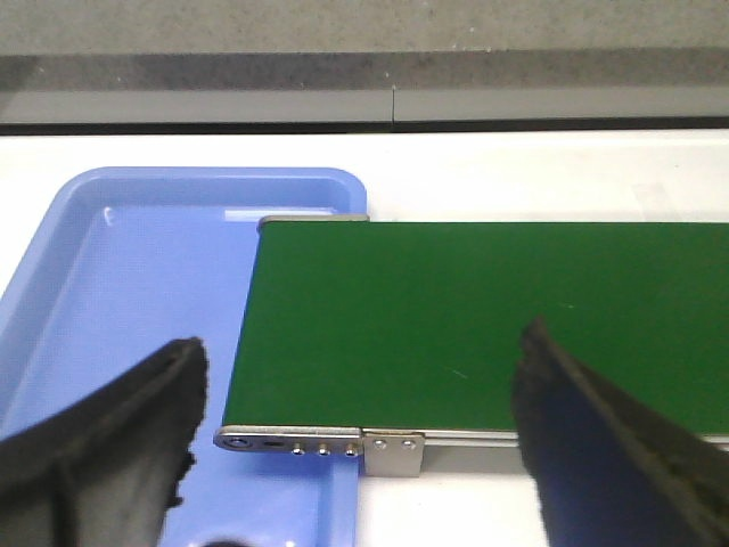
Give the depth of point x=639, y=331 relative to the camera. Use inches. About 13.4 in.
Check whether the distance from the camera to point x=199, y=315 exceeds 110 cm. No.
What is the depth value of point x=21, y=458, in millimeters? About 68 mm.
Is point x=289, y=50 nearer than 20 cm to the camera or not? No.
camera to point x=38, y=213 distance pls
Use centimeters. About 50.1 cm.
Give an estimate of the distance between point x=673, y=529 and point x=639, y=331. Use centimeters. About 30.3 cm.
